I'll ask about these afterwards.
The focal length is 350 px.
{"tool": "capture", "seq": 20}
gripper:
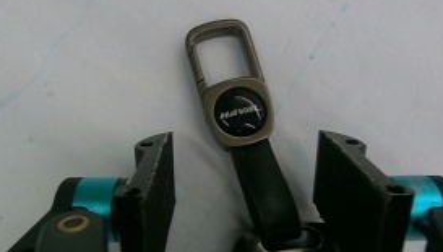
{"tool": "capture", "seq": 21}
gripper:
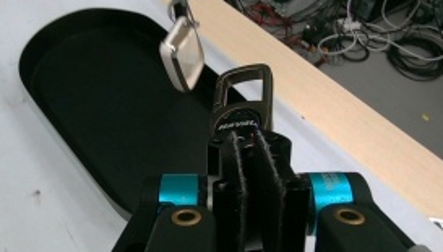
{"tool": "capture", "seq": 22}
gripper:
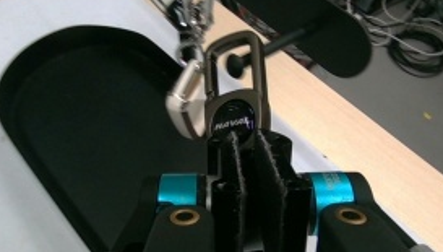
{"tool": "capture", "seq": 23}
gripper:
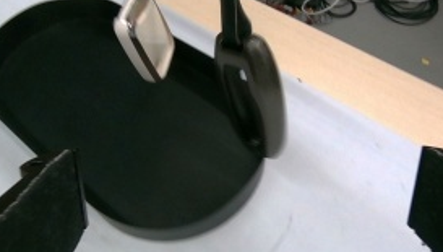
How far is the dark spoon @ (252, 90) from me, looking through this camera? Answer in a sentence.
The distance from the camera to the dark spoon @ (252, 90) is 21.9 centimetres.
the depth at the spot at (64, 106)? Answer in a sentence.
Relative to the camera, the spot at (64, 106) sits at a depth of 32.0 centimetres.
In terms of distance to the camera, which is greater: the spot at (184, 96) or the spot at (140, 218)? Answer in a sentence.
Between the spot at (184, 96) and the spot at (140, 218), the object deeper in the scene is the spot at (184, 96).
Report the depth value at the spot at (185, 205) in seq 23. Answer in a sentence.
The camera sees the spot at (185, 205) in seq 23 at a depth of 25.9 centimetres.
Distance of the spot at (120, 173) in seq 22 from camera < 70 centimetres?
Yes
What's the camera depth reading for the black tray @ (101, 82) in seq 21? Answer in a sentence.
The depth at the black tray @ (101, 82) in seq 21 is 37.8 centimetres.
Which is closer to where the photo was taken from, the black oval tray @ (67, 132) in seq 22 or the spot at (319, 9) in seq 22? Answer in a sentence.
For the black oval tray @ (67, 132) in seq 22 versus the spot at (319, 9) in seq 22, closer to the camera is the spot at (319, 9) in seq 22.
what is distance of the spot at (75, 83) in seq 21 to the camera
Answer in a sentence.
The spot at (75, 83) in seq 21 appears at a camera distance of 37.5 centimetres.
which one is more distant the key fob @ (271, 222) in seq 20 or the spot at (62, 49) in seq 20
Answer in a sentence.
Given the key fob @ (271, 222) in seq 20 and the spot at (62, 49) in seq 20, the farther one from the lens is the spot at (62, 49) in seq 20.
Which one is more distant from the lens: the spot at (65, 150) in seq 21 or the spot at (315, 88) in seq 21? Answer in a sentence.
Comparing how far the spot at (65, 150) in seq 21 and the spot at (315, 88) in seq 21 are from the camera, the farther is the spot at (315, 88) in seq 21.
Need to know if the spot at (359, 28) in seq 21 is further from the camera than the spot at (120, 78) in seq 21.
Yes
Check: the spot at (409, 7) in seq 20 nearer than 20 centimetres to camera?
Yes
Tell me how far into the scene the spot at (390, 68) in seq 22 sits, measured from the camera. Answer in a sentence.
The spot at (390, 68) in seq 22 lies at roughly 129.7 centimetres from the camera.
